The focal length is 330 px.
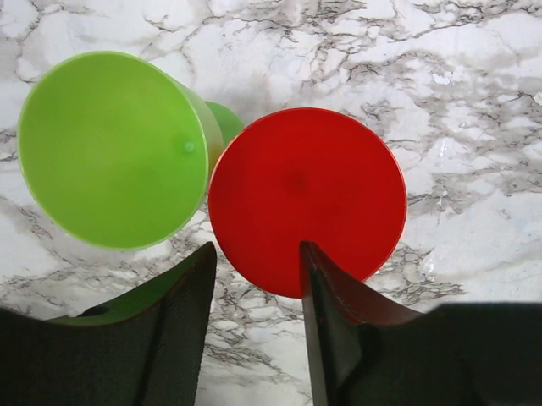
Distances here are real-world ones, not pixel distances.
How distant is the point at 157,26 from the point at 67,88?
6.80 inches

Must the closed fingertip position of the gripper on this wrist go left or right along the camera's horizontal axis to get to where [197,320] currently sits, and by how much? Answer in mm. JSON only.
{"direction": "left", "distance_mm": 19}

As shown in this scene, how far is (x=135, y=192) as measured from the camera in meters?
0.188

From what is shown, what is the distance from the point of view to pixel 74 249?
0.326 m

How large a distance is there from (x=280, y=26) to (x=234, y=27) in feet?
0.129

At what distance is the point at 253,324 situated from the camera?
1.101 feet

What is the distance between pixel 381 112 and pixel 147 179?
0.663 ft

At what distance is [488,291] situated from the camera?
12.56 inches

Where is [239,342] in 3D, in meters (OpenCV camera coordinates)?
(-0.036, 0.139, 0.340)

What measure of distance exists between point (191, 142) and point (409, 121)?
187mm

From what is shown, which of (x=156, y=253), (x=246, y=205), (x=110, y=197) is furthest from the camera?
(x=156, y=253)

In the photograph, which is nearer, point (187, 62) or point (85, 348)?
point (85, 348)

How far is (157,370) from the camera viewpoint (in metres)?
0.076

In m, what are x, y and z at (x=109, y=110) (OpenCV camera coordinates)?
(-0.087, -0.051, 0.174)

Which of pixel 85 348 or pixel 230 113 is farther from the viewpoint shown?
pixel 230 113

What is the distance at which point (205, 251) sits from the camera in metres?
0.131

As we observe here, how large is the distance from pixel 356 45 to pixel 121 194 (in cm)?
22.3

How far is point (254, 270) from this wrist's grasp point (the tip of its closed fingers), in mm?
10

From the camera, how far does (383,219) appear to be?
141mm

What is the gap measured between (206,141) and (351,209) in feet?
0.223

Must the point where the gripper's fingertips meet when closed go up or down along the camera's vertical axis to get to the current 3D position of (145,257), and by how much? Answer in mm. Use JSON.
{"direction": "down", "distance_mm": 31}

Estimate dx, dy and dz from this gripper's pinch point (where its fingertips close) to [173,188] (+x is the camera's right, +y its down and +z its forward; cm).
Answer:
(-5.6, -3.1, 6.0)

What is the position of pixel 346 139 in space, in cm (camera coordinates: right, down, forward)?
(3.0, -2.8, 13.5)

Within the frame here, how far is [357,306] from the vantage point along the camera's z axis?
0.076 m

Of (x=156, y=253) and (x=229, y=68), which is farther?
(x=156, y=253)

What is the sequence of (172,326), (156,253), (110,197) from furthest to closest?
1. (156,253)
2. (110,197)
3. (172,326)

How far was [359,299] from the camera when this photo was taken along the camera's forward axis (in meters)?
0.083
